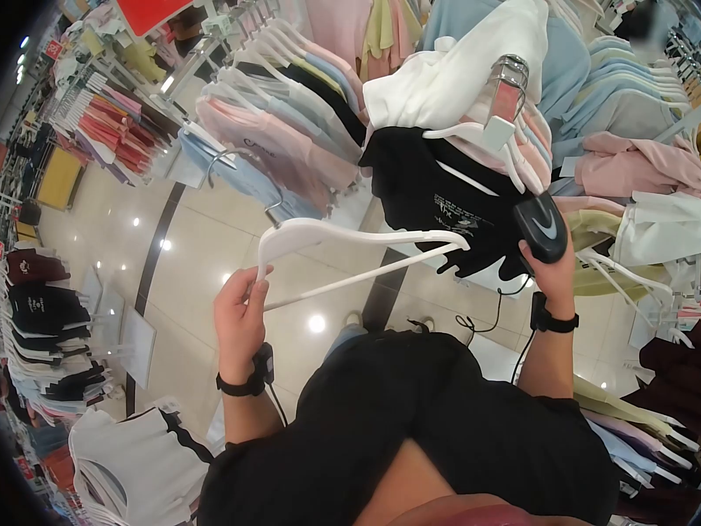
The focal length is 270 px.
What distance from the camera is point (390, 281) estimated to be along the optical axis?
1.471 m

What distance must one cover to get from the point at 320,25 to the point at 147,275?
2078mm

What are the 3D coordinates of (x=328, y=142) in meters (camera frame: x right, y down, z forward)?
(-0.052, -0.260, 0.544)

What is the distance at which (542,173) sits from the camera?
1.315 ft

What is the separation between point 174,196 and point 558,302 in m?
2.384

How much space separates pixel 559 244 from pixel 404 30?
0.606m

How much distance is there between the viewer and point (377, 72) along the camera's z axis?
0.653 meters

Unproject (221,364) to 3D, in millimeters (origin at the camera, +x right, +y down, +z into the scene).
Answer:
(-184, 143, 331)

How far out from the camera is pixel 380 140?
49.0cm

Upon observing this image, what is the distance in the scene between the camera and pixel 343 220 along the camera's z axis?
1469mm

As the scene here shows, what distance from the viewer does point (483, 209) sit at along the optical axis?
496 mm

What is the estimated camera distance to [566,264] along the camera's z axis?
0.308 meters

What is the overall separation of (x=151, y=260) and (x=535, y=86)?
7.903 ft

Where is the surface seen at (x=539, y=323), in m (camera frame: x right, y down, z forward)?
(0.318, 0.105, 0.369)

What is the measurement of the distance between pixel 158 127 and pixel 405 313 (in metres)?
1.820

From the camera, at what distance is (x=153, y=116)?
105.7 cm

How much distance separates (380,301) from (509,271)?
95.2cm

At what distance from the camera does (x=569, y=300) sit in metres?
0.319
